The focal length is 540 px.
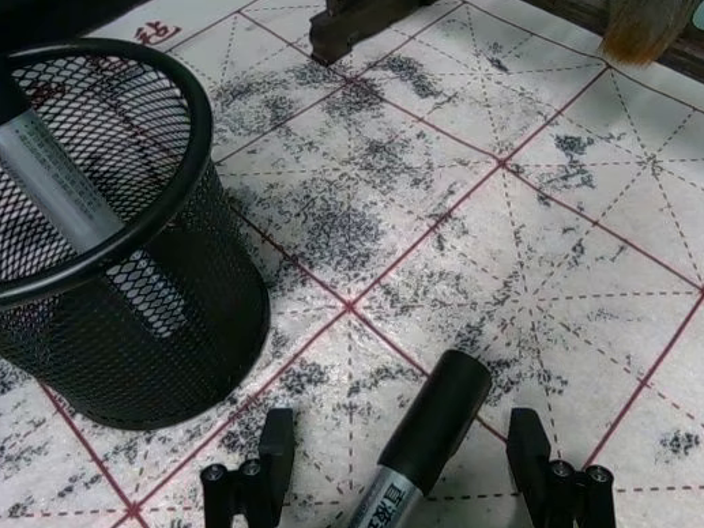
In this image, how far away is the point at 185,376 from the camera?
0.565ft

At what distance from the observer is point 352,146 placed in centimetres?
25.6

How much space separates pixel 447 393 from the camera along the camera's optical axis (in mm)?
173

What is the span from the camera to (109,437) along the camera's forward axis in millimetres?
190

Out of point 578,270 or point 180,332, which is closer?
point 180,332

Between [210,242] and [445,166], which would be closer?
[210,242]

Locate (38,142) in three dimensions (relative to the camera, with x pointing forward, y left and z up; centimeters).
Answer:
(15.0, 8.6, 3.4)

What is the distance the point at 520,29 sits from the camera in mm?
300

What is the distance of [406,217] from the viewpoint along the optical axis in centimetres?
23.1

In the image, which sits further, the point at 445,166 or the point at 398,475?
the point at 445,166

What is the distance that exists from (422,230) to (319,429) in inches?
3.61

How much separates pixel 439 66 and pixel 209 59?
0.420 ft

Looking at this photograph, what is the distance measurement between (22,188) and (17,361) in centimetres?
4.8

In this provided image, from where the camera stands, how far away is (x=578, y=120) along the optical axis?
0.257m

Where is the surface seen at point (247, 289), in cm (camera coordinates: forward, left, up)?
(18.6, 3.6, -0.9)

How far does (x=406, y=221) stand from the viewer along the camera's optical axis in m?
0.230

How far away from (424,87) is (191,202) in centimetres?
17.8

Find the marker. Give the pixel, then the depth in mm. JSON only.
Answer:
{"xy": [441, 406], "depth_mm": 171}
